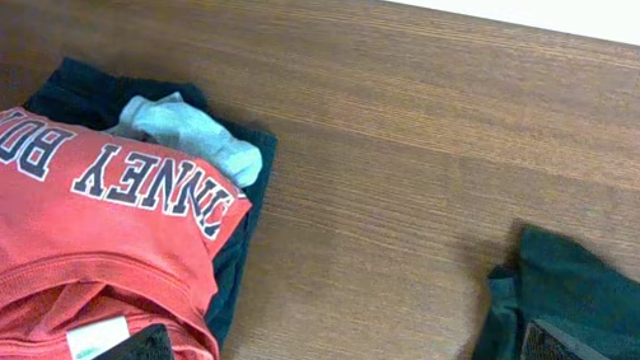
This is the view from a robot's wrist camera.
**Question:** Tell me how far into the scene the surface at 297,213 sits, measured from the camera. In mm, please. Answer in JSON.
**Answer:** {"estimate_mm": 410}

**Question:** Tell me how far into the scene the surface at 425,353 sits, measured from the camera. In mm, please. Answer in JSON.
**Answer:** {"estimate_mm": 372}

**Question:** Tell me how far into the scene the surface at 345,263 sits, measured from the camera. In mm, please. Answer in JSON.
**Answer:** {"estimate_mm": 396}

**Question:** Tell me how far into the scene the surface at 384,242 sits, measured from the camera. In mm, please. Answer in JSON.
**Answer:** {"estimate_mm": 395}

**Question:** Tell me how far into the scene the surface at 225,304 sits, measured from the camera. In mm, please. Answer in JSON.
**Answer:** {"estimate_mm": 393}

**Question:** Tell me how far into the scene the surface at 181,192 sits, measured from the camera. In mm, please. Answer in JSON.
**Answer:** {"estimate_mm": 308}

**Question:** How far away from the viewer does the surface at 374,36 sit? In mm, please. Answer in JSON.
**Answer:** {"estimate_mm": 433}

